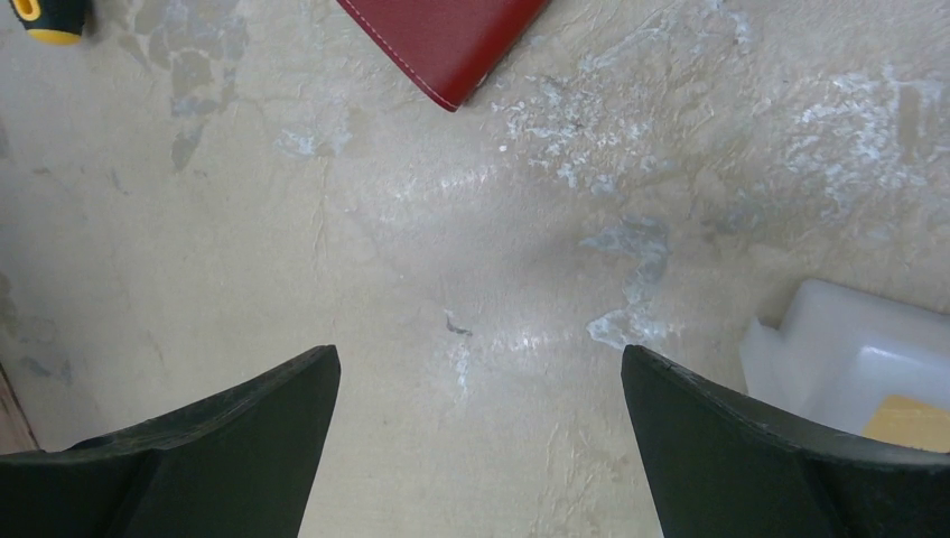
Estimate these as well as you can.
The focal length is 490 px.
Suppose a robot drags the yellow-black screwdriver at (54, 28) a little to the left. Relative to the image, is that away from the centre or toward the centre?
away from the centre

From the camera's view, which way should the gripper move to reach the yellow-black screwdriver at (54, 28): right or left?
left

